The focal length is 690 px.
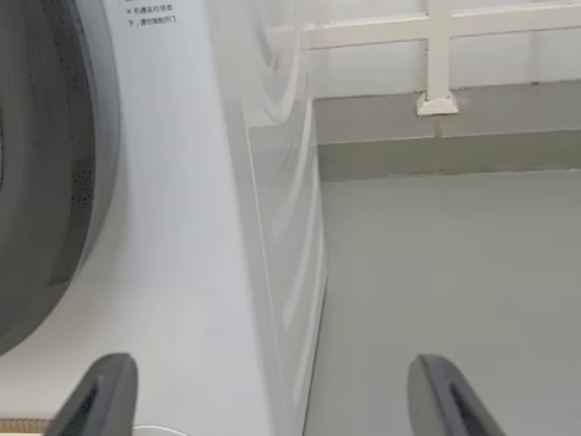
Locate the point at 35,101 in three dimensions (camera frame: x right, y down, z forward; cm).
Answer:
(-14.3, -6.5, 38.2)

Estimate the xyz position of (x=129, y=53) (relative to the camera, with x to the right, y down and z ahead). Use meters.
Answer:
(-0.096, -0.097, 0.410)

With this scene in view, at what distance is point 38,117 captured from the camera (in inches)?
15.21

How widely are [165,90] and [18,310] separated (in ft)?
0.590

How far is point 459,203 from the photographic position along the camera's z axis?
109.0 cm

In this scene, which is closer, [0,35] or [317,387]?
[0,35]

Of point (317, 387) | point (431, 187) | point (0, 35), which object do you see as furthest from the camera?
point (431, 187)

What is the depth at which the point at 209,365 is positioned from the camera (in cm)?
52.2

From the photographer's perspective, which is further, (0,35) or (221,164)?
(221,164)

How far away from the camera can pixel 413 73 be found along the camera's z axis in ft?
4.370

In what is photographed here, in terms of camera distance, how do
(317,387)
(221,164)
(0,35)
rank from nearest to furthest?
1. (0,35)
2. (221,164)
3. (317,387)

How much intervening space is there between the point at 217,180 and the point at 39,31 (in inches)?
5.48

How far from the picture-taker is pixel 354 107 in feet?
4.309

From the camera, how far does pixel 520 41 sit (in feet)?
4.427

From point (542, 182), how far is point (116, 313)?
82.3 centimetres

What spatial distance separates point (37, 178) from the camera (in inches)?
15.87

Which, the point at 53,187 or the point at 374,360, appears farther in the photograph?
the point at 374,360

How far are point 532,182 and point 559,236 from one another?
16.5 centimetres

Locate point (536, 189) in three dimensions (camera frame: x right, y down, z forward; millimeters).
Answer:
(385, -41, 1103)

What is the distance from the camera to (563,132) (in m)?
1.162

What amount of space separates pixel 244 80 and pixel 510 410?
458 millimetres

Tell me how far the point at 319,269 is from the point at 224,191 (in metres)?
0.426

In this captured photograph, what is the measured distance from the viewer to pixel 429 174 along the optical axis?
3.911 feet
